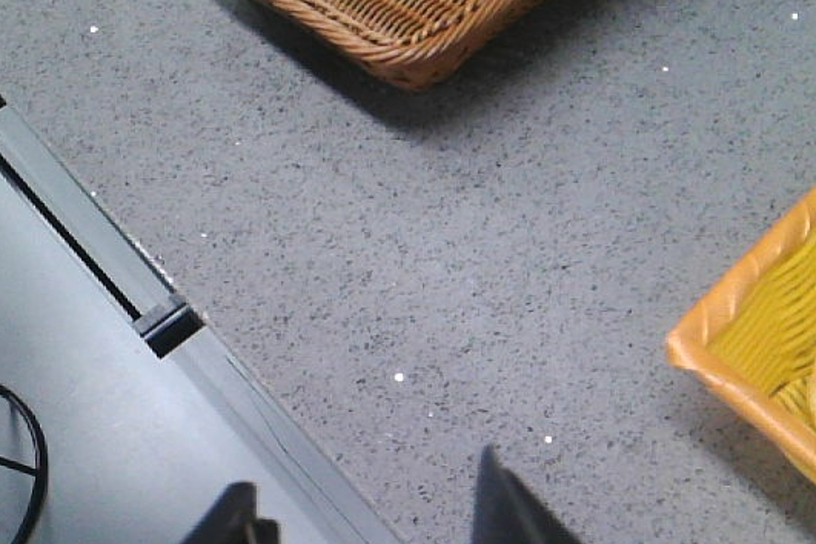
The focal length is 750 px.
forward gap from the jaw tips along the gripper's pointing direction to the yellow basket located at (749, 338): 169 mm
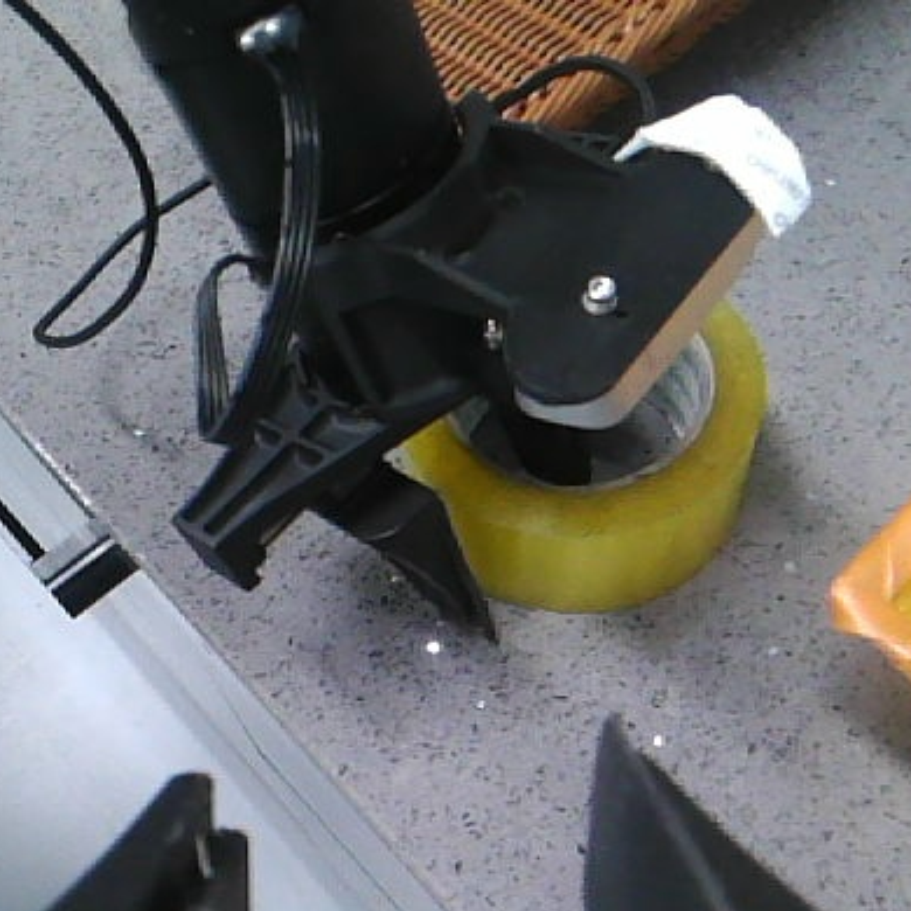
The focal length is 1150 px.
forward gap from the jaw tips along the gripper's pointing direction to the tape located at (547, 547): 209 mm
